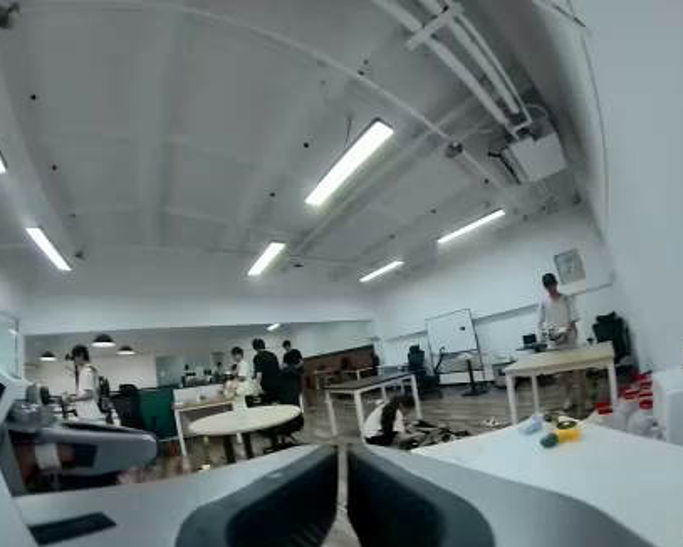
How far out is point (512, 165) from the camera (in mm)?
2704

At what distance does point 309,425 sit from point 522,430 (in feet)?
13.977

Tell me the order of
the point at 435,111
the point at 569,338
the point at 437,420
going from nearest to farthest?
the point at 569,338 → the point at 435,111 → the point at 437,420

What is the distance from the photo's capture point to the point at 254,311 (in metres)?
5.446

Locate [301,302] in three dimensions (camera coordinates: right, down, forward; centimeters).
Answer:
(-97.8, 69.7, 603.7)

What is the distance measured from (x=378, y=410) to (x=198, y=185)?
401.1 cm

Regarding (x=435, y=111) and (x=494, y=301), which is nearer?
(x=435, y=111)

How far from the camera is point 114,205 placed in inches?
132.26

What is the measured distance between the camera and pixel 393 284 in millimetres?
7097

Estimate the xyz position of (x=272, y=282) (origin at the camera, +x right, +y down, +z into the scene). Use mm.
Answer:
(-1625, 195, 5876)

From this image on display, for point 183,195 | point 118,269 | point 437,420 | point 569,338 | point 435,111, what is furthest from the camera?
point 118,269

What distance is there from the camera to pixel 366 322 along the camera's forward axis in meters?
7.030

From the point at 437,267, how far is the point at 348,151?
4.554m

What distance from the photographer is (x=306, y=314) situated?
5.992m

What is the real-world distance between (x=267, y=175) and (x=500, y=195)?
3988mm

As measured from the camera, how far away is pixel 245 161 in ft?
10.934

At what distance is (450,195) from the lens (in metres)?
4.316

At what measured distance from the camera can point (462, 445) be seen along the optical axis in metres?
0.710

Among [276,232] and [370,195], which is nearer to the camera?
[370,195]

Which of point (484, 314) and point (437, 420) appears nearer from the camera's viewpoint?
point (437, 420)

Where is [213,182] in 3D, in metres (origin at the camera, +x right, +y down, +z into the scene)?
(-1.887, -1.419, 3.553)

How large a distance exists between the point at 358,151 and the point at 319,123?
1.056 m

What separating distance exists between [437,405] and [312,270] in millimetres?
4260
